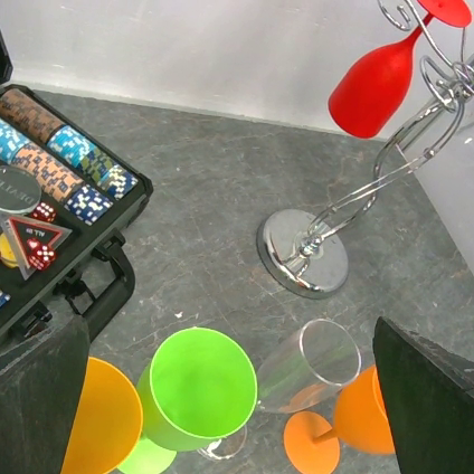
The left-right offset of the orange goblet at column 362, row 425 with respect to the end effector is 11.1 cm to the right.
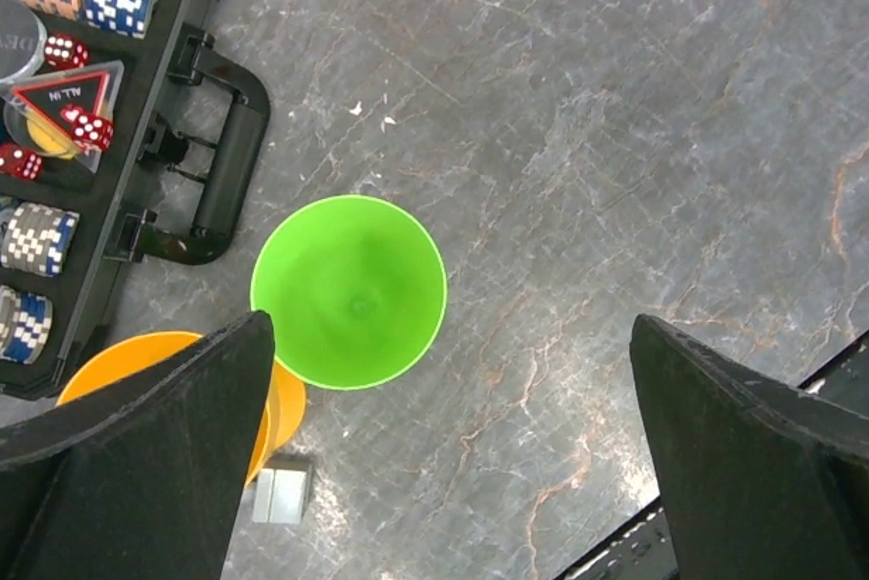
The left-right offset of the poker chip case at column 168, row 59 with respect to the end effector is 18.0 cm to the left.
